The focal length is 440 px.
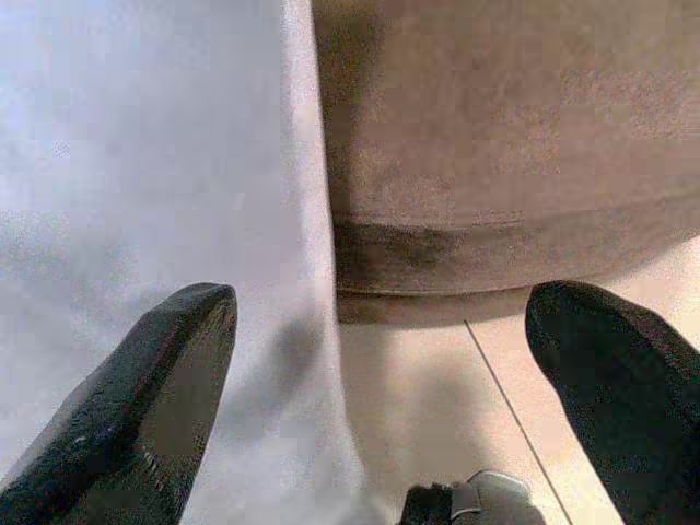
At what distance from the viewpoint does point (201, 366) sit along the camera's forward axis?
0.079 m

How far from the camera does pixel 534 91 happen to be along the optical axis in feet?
0.629

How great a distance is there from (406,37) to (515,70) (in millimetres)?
50

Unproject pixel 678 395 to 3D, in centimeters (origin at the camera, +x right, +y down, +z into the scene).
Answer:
(4.6, 1.9, 6.2)

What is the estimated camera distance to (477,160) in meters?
0.198

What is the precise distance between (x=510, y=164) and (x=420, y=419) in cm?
37.6

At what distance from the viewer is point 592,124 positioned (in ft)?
0.638

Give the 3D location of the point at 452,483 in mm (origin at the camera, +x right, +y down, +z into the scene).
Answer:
(111, 238, 470)

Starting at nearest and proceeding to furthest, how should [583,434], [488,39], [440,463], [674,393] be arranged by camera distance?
[674,393] < [583,434] < [488,39] < [440,463]

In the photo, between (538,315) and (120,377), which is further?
(538,315)

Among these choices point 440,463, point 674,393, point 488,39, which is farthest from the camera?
point 440,463

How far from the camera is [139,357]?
0.222 feet

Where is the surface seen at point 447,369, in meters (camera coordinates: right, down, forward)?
(0.117, 0.129, 0.523)

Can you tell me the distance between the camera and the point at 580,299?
3.38 inches

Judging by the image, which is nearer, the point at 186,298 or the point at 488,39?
the point at 186,298

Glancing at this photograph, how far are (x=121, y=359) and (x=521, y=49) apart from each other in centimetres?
19.7

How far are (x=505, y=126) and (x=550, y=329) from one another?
0.126m

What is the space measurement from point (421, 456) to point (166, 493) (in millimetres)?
466

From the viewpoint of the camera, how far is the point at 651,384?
6.6 centimetres

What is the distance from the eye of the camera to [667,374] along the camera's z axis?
64 millimetres

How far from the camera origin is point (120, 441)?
0.186ft

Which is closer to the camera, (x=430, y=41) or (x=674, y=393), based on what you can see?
(x=674, y=393)
